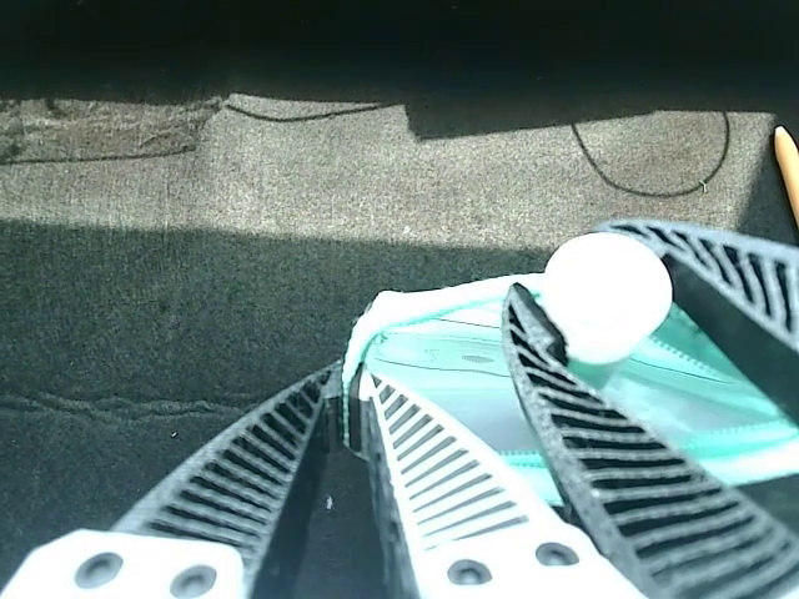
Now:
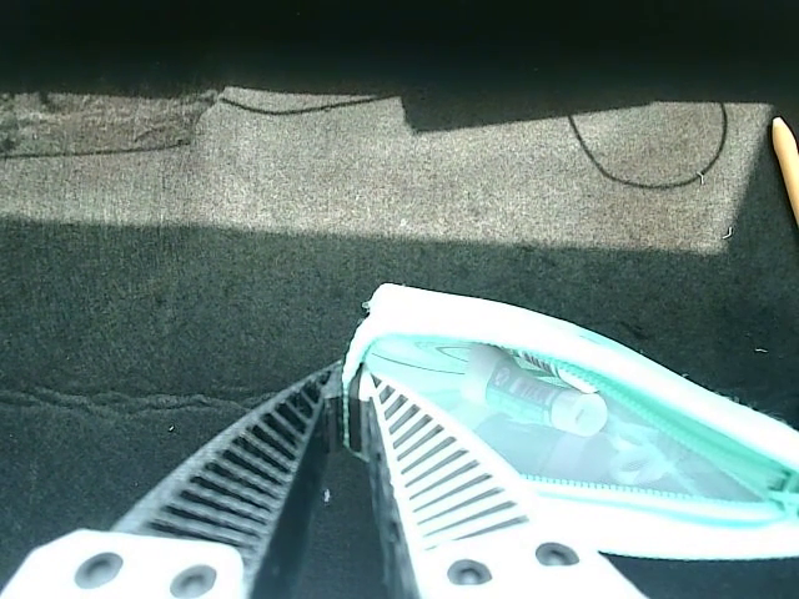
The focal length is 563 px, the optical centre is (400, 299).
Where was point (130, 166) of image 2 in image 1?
[135, 172]
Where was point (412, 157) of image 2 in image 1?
[416, 165]
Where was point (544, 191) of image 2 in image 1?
[548, 199]
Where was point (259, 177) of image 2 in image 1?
[263, 184]
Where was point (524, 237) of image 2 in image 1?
[528, 245]
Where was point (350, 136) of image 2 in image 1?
[354, 143]
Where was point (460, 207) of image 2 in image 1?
[463, 215]
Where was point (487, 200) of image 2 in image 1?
[490, 207]
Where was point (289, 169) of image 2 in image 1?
[293, 175]
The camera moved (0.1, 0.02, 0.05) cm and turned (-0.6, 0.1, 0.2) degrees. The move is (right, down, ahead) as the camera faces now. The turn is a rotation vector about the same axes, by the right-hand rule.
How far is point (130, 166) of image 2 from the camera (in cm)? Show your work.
Same point in image 1: (135, 172)
Lens distortion: small
With the camera's turn undone = (135, 172) rotated by (0.6, -0.1, -0.2) degrees = (133, 167)
Disparity in x = 133 − 130 = 3 px, too small to triangulate
Estimated depth ≈ 24.1 cm
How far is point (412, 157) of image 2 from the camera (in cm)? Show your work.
Same point in image 1: (416, 165)
Lens distortion: small
With the camera's turn undone = (416, 165) rotated by (0.6, -0.1, -0.2) degrees = (415, 159)
Disparity in x = 415 − 412 = 3 px, too small to triangulate
Estimated depth ≈ 23.4 cm
